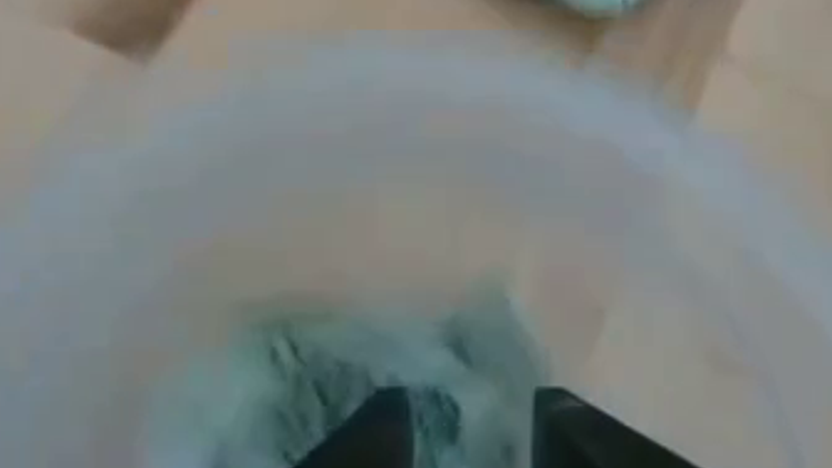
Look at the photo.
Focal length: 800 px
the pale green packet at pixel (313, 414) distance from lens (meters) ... 0.131
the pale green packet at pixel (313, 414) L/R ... left
